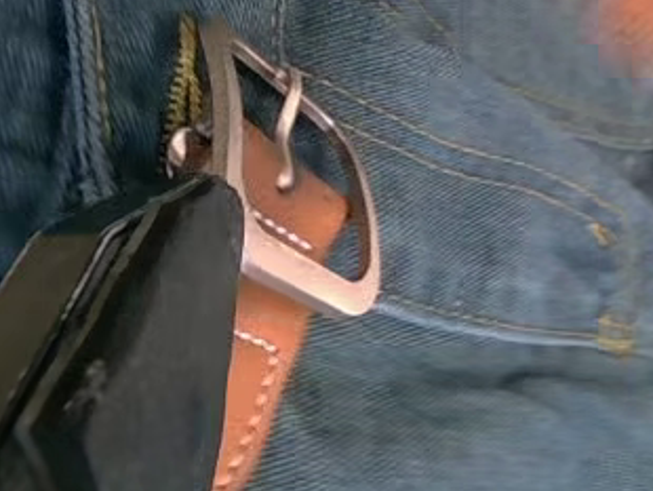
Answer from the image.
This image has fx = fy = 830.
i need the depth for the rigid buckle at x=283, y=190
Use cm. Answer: 12.2 cm.
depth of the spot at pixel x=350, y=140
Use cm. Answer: 15.2 cm.
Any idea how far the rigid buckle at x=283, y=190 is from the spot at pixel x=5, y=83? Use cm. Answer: 3.9 cm.
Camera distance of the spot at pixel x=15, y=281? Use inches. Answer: 2.9 in.
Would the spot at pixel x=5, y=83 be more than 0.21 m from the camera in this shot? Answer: No.
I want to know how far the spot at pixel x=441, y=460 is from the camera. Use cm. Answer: 16.5 cm.
